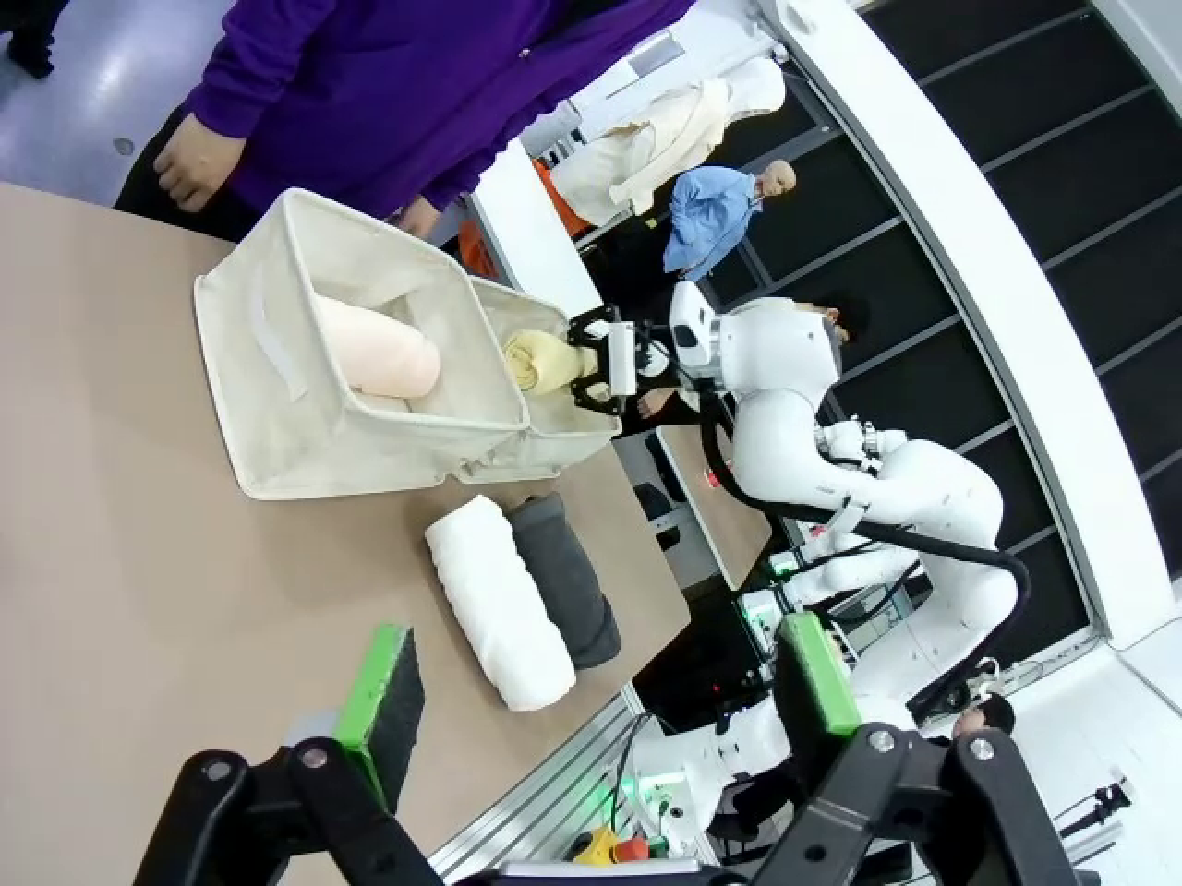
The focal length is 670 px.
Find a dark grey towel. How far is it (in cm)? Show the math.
Pixel: (551, 552)
Endpoints: (529, 500), (602, 662)
Span in pixels = √((602 − 529)² + (662 − 500)²) = 178 px
Real span ≈ 20.3 cm
Distance from the camera = focal length × real span ÷ span in pixels = 670 × 20.3 ÷ 178 = 76.4 cm
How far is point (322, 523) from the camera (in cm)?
54.4
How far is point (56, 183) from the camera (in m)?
1.106
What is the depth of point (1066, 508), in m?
3.444
